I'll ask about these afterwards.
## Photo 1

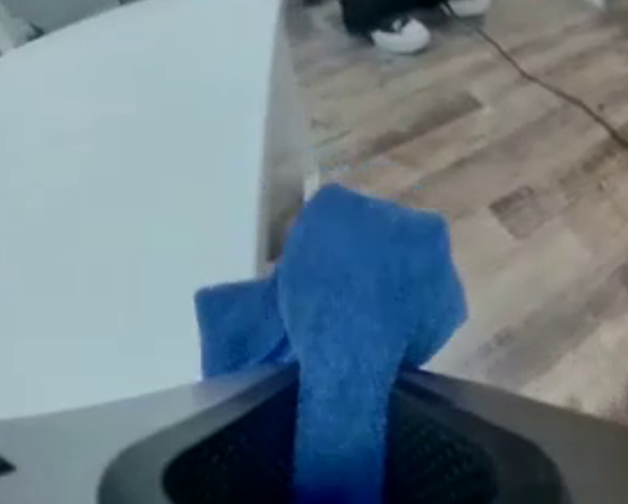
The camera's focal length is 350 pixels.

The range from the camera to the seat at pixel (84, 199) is 0.189m.
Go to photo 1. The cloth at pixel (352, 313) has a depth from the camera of 0.101m.
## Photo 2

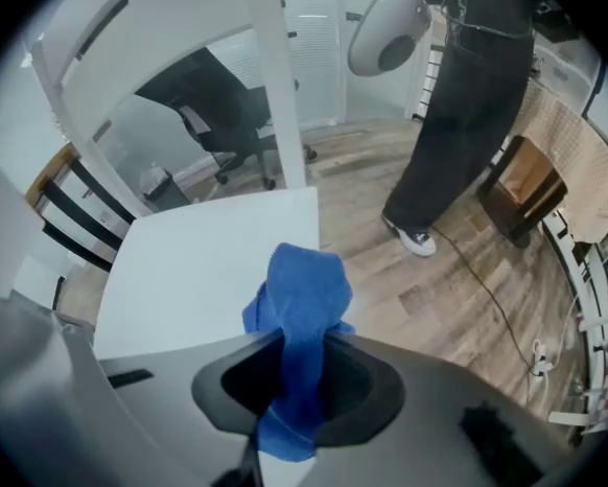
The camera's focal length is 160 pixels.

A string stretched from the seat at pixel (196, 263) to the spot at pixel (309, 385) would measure 0.176m.
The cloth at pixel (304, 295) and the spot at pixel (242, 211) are 0.154m apart.
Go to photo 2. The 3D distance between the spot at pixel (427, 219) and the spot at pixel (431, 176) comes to 0.188m.
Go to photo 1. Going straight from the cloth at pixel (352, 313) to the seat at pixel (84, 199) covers 0.179m.
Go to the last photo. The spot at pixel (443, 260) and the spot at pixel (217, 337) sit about 0.801m from each other.
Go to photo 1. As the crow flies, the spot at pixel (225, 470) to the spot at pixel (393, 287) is 0.064m.
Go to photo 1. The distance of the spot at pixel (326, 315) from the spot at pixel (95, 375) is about 0.117m.
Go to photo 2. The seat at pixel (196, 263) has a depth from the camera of 0.170m.
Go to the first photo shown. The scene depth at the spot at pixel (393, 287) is 0.101m.
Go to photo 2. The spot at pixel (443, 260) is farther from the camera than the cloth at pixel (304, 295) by 0.446m.
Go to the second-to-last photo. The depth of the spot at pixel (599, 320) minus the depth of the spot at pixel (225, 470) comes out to 0.394m.
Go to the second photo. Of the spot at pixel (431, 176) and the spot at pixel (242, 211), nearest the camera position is the spot at pixel (242, 211).
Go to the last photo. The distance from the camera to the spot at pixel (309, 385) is 0.079m.
